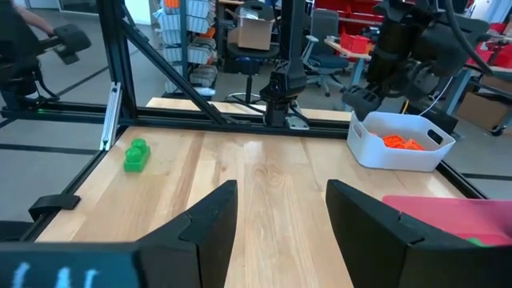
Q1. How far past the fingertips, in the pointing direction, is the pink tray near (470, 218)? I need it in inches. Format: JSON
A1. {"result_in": 9.3}

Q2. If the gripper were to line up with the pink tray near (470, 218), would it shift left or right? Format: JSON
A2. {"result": "right"}

